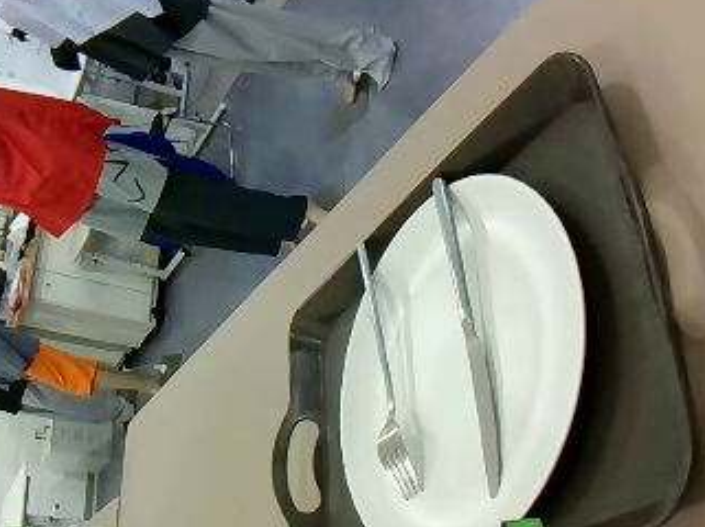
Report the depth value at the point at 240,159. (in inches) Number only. 160
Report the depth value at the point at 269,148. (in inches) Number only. 144
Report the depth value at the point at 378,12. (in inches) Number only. 114
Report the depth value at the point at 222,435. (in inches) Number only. 35
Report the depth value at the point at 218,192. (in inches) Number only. 109
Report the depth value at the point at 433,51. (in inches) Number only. 97
